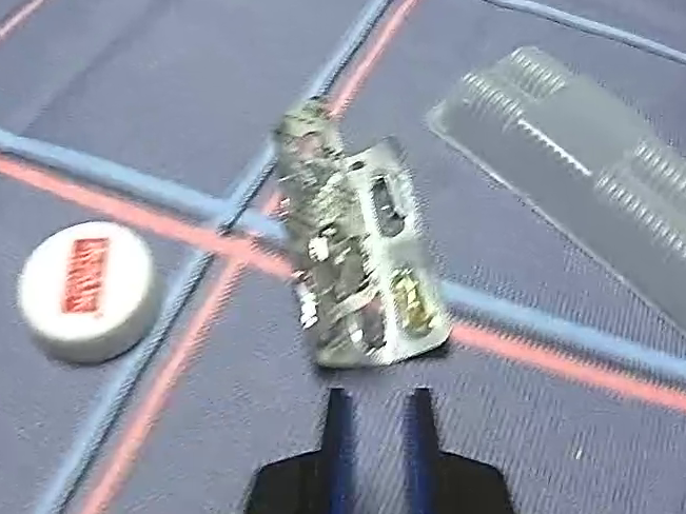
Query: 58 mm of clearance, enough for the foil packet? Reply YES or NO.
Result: YES
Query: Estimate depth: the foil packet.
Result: About 169 mm
